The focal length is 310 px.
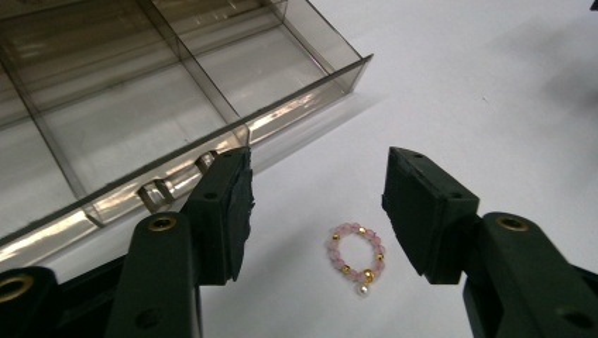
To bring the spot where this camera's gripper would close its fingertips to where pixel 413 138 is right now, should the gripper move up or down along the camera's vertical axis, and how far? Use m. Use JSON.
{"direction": "up", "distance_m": 0.026}

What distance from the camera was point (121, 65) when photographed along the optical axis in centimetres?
16.3

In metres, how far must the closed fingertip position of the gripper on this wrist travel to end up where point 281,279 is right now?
0.047

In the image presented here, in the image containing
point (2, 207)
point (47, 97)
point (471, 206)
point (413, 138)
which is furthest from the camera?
point (413, 138)

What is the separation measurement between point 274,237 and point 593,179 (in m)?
0.213

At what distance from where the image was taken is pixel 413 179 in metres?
0.084

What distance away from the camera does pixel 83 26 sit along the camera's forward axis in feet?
0.556

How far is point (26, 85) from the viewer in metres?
0.146

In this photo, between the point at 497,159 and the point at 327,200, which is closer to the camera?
the point at 327,200

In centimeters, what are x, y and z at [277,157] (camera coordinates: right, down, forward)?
(-1.1, -0.6, 15.8)

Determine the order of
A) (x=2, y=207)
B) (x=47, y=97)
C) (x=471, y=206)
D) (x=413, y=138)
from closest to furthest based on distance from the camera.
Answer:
(x=471, y=206) → (x=2, y=207) → (x=47, y=97) → (x=413, y=138)

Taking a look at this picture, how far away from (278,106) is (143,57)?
0.090 m

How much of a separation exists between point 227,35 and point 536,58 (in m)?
0.246

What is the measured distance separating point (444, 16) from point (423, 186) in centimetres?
23.0

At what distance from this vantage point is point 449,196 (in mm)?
72

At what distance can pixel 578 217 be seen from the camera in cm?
18.2

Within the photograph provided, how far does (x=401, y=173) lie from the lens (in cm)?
9.2

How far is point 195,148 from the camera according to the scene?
0.394 ft

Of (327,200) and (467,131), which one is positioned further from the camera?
(467,131)

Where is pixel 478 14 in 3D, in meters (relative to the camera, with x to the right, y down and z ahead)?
(0.154, -0.133, 0.260)

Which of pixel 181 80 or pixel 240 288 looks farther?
pixel 181 80

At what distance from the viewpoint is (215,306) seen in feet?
0.399

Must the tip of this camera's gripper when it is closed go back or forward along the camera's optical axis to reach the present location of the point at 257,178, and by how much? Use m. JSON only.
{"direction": "forward", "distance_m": 0.037}

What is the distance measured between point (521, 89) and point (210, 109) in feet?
0.731

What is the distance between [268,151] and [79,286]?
4.22 inches

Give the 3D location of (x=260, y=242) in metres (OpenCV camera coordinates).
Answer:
(-0.017, 0.033, 0.137)

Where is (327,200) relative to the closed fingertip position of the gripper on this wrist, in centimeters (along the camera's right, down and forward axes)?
(0.5, 0.8, 3.9)
